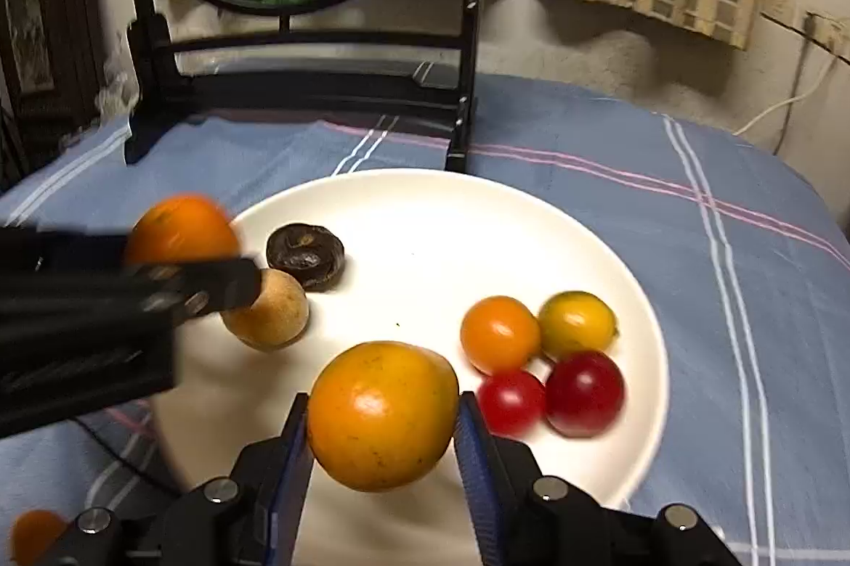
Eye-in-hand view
<question>For the yellow-orange fruit located at (383,414), is its width over 2 inches? Answer yes or no.</question>
<answer>no</answer>
<question>Who's farther from the camera here, the tangerine or the dark wrinkled fruit located at (307,256)?</question>
<answer>the dark wrinkled fruit</answer>
<question>Estimate depth: the tan round fruit located at (271,313). Answer in inches.</question>
<answer>8.4 inches</answer>
